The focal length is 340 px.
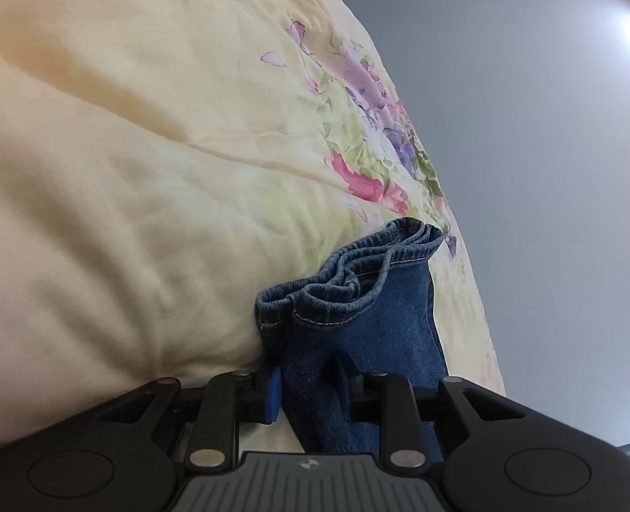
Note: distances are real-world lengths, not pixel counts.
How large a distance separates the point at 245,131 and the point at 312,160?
6.2 centimetres

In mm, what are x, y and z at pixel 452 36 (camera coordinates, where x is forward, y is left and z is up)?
(1544, -783, 1268)

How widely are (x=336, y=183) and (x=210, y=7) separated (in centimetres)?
13.2

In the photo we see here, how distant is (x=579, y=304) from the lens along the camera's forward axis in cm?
129.5

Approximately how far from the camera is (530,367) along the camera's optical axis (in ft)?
4.58

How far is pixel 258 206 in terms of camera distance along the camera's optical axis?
129 mm

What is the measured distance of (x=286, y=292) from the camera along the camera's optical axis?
0.423 feet

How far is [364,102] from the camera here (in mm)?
389

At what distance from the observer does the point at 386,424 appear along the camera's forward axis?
7.2 cm

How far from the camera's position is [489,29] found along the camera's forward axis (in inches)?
56.90

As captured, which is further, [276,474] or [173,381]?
[173,381]

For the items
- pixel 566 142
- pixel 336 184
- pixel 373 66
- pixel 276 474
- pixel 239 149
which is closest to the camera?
pixel 276 474

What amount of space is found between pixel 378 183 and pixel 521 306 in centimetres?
149.7

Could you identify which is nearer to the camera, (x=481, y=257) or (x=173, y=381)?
(x=173, y=381)

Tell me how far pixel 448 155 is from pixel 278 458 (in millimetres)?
1752

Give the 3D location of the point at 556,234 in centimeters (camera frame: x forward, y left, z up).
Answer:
(133.2, -115.0, 12.1)

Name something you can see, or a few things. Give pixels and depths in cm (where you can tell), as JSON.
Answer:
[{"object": "tiny round emblem", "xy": [309, 465], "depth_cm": 5.7}, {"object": "pants", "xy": [366, 320]}]

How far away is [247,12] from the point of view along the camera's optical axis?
171 mm
